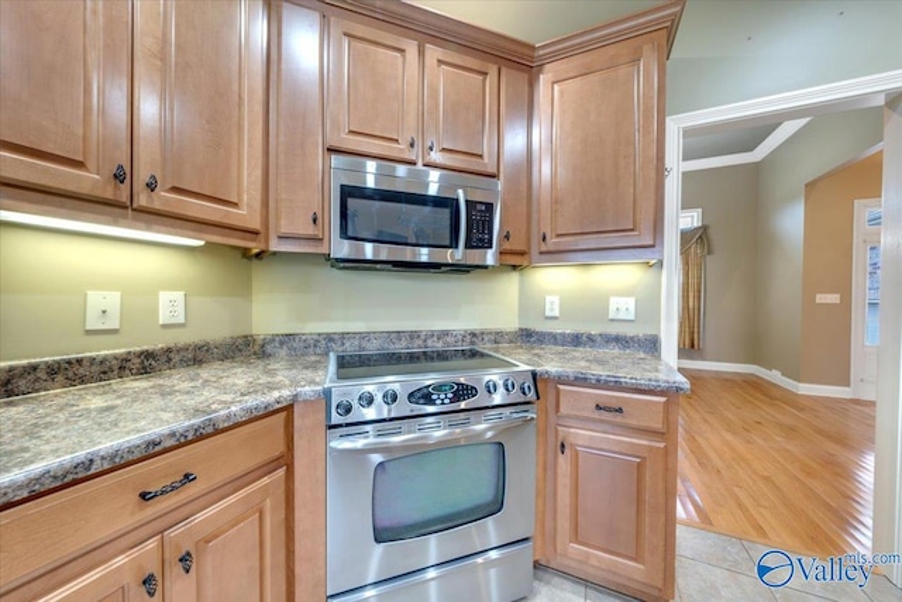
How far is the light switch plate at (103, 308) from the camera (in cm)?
112.2
